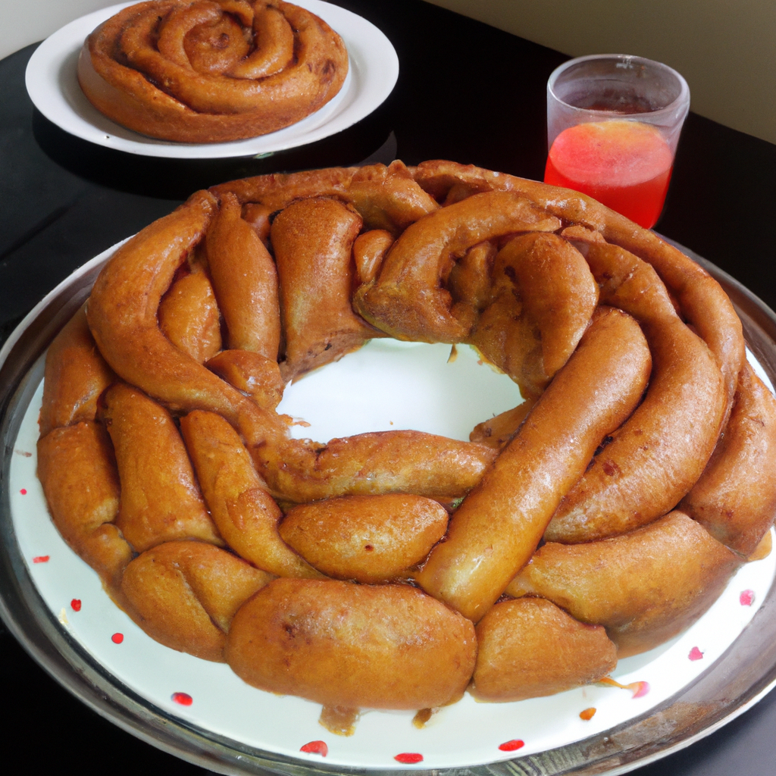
Which is farther from the spot the photo was taken from, the sweet bread roll near (x=352, y=644) or the red liquid in glass? Answer: red liquid in glass
Is it the glass of red juice near (x=615, y=130) or the point at (x=160, y=589) that's closer to the camera? Answer: point at (x=160, y=589)
Estimate how far from the lens the glass rim is. Give it in inches. A rough figure will do. Answer: 27
Report the depth value at the point at (x=209, y=440). Give it in inches. A rough figure will do. Answer: 19
